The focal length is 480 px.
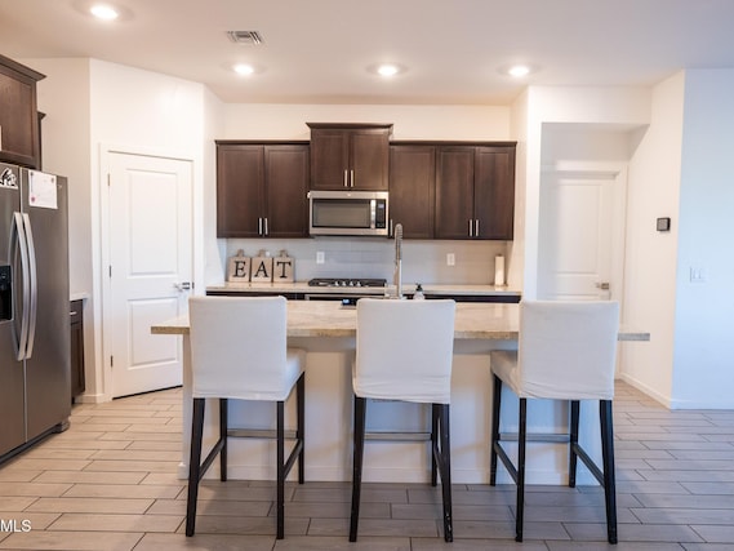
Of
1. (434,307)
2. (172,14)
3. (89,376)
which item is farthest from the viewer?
(89,376)

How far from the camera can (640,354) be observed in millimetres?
4405

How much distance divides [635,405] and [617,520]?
6.65 ft

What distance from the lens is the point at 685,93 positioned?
381 cm

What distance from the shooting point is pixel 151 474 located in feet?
8.59

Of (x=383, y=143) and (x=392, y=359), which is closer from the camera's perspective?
(x=392, y=359)

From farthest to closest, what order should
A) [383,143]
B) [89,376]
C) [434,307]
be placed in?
[383,143], [89,376], [434,307]

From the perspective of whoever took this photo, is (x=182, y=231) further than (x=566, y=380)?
Yes

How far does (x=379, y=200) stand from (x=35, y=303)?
2789 millimetres

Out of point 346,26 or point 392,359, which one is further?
point 346,26

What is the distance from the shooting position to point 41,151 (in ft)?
11.8

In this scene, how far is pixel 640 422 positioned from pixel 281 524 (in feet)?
9.23

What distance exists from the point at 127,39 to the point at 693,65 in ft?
13.5

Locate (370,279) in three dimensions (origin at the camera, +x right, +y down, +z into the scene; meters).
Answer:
(0.04, 0.04, 4.86)

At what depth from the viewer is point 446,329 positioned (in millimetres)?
2081

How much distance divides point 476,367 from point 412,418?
0.44 meters

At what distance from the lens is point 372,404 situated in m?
2.61

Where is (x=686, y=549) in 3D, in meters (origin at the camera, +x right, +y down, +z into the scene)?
(1.34, 1.15, 2.08)

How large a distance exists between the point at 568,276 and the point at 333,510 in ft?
11.3

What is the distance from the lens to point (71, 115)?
362cm

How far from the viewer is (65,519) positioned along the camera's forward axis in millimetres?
2171

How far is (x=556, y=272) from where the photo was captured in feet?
15.7

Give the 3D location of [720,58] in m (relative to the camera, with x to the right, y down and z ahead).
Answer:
(2.56, -1.57, 3.59)
